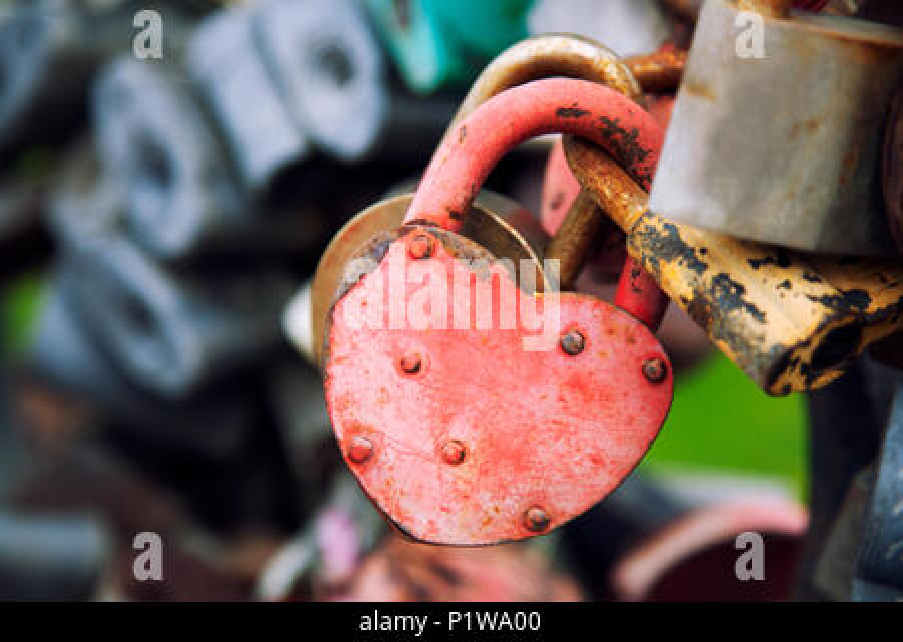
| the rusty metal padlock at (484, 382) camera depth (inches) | 11 |
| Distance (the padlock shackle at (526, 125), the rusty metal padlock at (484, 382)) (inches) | 2 |
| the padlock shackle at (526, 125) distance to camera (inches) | 11 |
